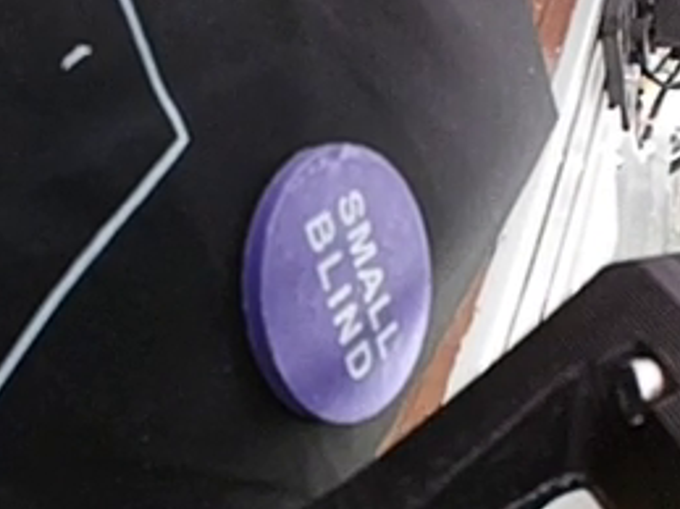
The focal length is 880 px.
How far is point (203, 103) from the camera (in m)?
0.118
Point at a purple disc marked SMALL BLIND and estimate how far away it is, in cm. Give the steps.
Location: (337, 282)
Edges: (337, 142), (337, 426)
Apparent size = 426 - 142 = 284 px
Actual size ≈ 4.7 cm
Depth = focal length * actual size / apparent size = 880 * 4.7 / 284 = 14.6 cm
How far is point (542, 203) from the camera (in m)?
0.311
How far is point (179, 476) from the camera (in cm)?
12.3
